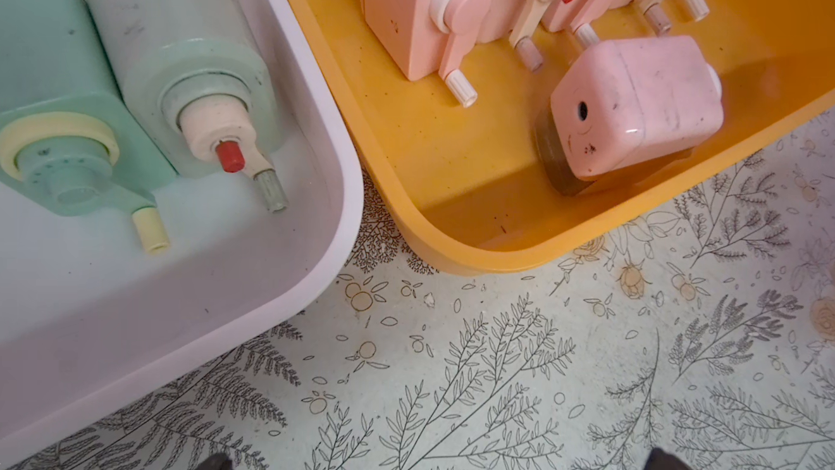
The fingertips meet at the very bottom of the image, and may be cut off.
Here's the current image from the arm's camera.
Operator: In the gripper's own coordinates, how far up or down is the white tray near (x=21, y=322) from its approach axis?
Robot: down 36 mm
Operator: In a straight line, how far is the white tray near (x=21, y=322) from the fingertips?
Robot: 218 mm
